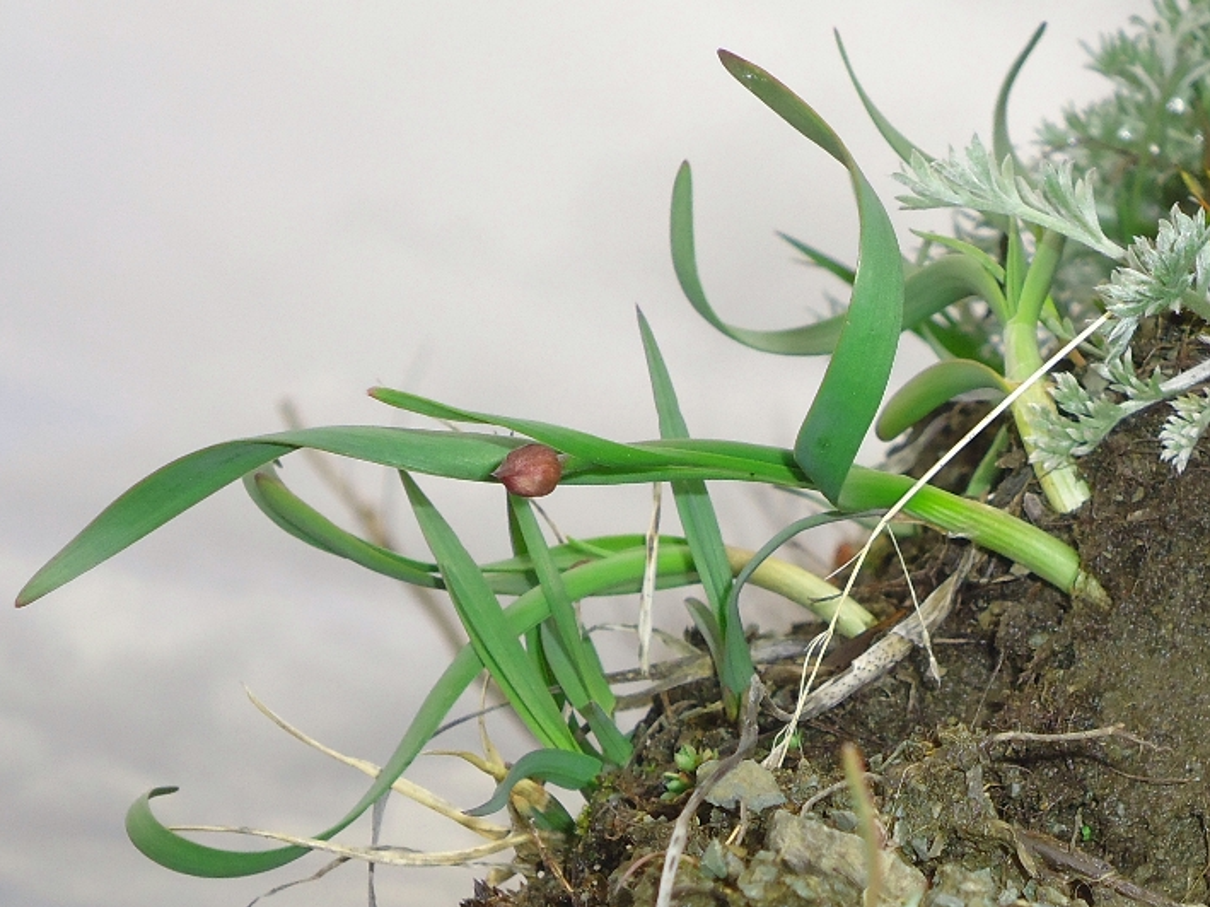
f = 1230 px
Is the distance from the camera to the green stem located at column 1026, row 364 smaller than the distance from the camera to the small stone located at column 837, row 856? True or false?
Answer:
false
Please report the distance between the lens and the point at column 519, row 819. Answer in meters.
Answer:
0.260 m
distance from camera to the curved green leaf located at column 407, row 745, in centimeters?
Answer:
24.3 cm
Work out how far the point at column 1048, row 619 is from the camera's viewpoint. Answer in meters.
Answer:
0.247 m
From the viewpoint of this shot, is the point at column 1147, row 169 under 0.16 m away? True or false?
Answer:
false
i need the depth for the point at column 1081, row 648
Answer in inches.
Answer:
9.4 in
